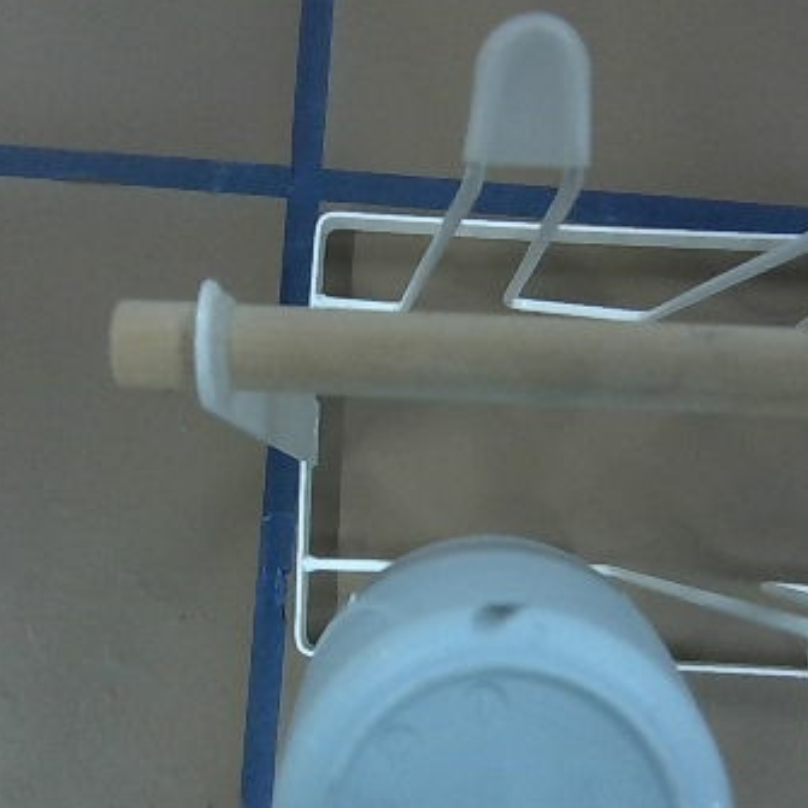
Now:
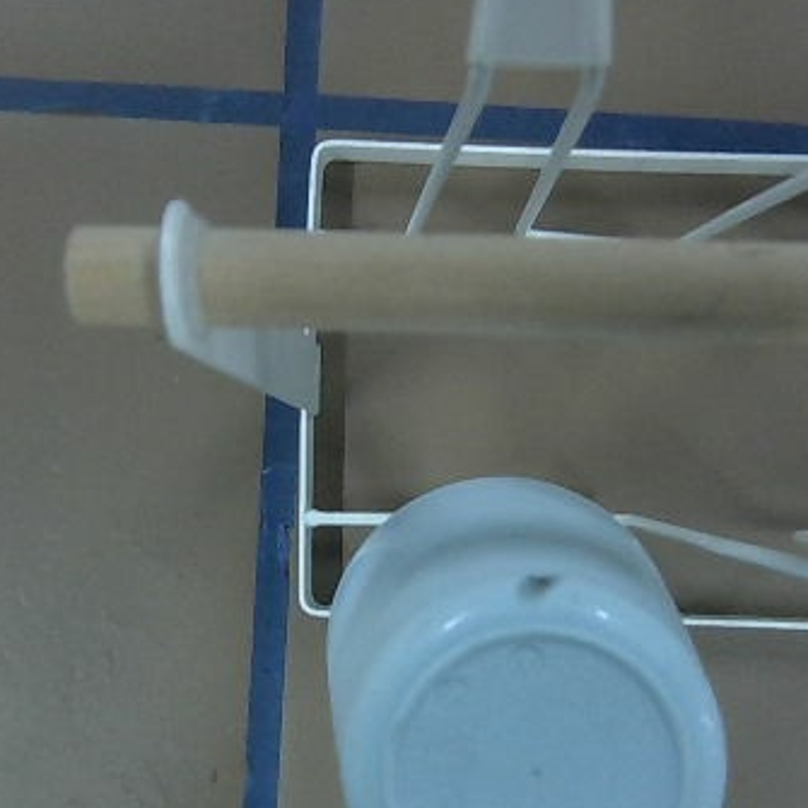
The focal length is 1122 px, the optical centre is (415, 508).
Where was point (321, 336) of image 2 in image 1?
[324, 396]
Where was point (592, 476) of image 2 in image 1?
[572, 528]
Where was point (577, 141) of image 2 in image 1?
[564, 218]
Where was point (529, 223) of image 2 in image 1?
[517, 291]
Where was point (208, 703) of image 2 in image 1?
[206, 738]
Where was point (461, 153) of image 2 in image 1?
[460, 227]
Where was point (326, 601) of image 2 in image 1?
[315, 643]
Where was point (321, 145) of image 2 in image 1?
[325, 216]
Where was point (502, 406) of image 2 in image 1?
[489, 461]
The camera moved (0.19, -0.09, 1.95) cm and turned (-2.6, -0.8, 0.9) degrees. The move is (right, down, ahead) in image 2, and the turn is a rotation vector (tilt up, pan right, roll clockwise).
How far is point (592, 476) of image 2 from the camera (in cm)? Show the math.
In image 1: (572, 528)
Lens distortion: small
With the camera's turn undone = (572, 528) rotated by (2.6, 0.8, -0.9) degrees = (588, 474)
Shift in x = 588 - 592 = -4 px, too small to triangulate
Depth: about 31.8 cm
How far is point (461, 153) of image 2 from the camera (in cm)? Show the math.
In image 1: (460, 227)
Lens distortion: small
With the camera's turn undone = (460, 227) rotated by (2.6, 0.8, -0.9) degrees = (471, 171)
Shift in y = 171 - 153 = 18 px
Pixels from centre = 171 - 508 = -337 px
Depth = (focal length * move down - pixels from centre * move ahead) / shift = (1122 * (-0.09) - (-337) * 1.95) / 18 = (-100.98 - (-657.15)) / 18 = 556.17 / 18 = 30.9 cm
